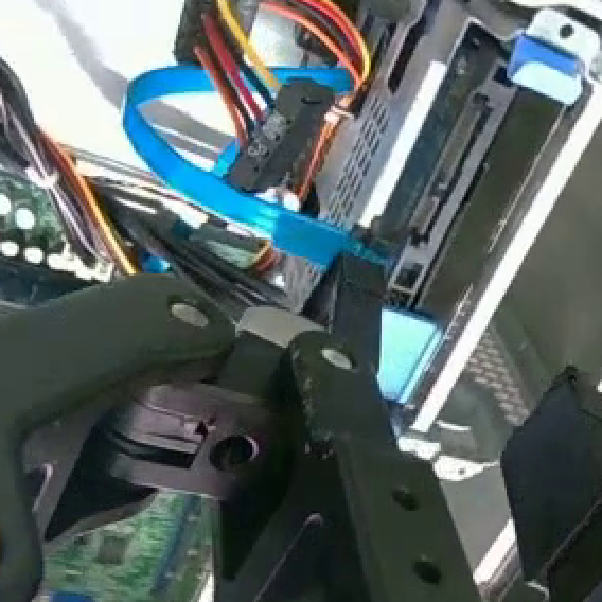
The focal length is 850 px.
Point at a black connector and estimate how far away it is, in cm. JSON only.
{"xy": [285, 138], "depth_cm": 16.1}
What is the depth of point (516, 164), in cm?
21.1
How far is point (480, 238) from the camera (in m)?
0.222
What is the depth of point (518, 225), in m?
0.221
